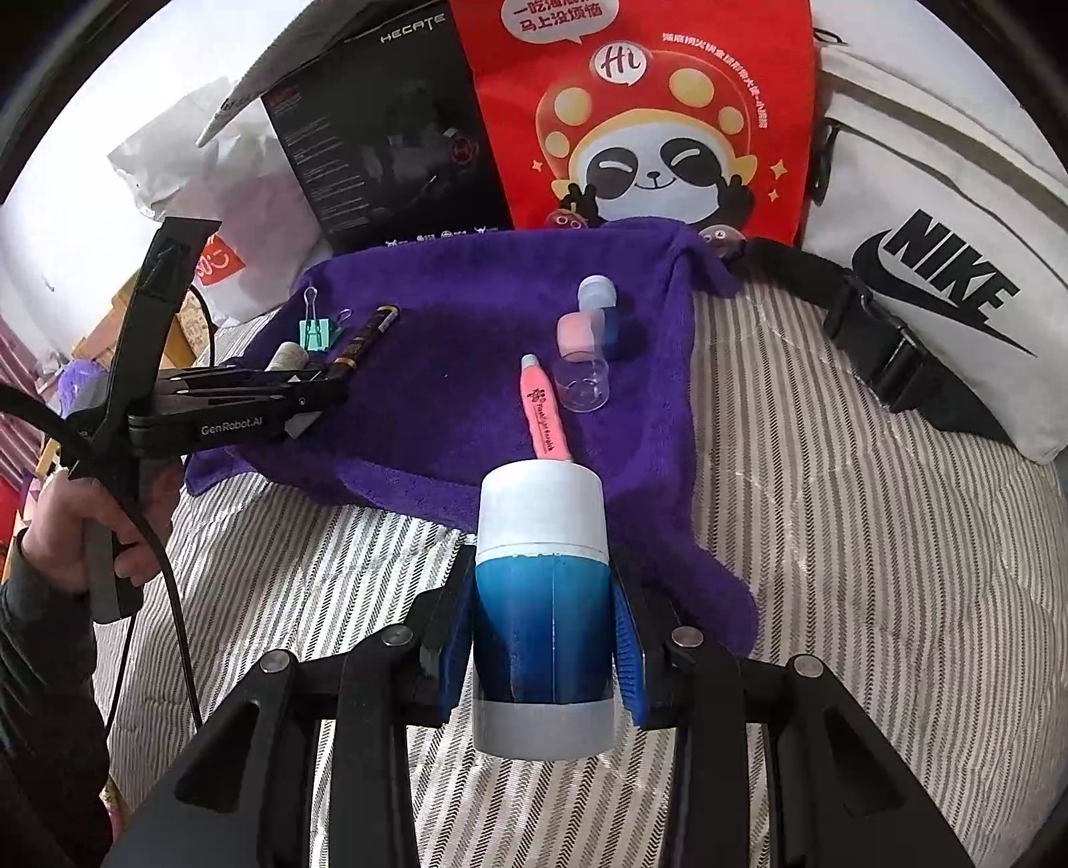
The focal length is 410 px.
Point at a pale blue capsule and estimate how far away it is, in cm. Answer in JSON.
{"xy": [597, 301], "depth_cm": 22.8}
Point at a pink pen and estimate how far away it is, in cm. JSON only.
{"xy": [542, 414], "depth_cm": 19.7}
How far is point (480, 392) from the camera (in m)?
0.229
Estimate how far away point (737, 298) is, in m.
0.245
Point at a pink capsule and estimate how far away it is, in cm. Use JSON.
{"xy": [575, 338], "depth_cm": 21.5}
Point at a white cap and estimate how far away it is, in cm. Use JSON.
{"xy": [542, 510], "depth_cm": 9.9}
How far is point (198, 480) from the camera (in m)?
0.243
